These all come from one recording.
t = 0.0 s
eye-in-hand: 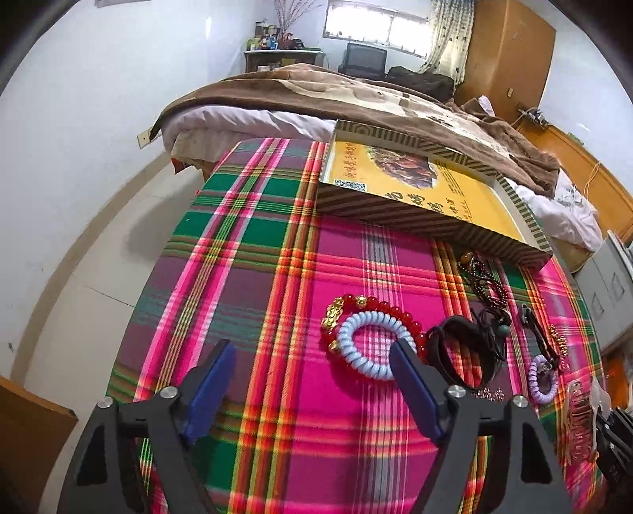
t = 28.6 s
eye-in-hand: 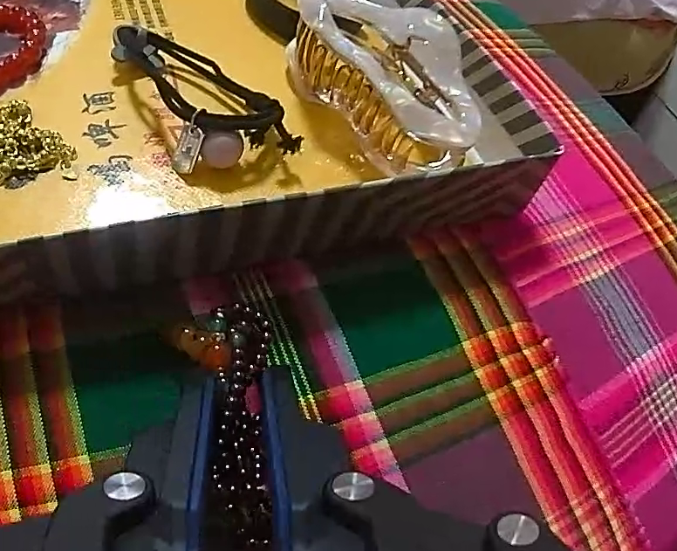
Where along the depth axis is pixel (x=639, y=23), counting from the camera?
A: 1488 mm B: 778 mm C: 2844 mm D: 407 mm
B
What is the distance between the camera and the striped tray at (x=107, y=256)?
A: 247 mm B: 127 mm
B
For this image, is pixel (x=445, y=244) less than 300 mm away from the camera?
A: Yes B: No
A
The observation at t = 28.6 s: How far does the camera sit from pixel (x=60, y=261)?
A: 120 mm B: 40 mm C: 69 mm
A
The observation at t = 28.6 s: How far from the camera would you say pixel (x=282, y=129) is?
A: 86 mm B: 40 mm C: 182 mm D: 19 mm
C
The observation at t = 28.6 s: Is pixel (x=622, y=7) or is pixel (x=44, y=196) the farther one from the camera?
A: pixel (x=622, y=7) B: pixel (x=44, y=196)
A
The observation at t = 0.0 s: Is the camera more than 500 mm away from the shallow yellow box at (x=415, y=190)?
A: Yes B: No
B
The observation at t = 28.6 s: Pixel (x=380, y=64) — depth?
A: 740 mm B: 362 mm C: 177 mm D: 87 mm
C
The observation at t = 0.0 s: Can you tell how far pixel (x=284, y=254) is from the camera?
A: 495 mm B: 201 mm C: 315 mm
B
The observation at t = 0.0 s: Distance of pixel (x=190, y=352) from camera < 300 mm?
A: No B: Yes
B
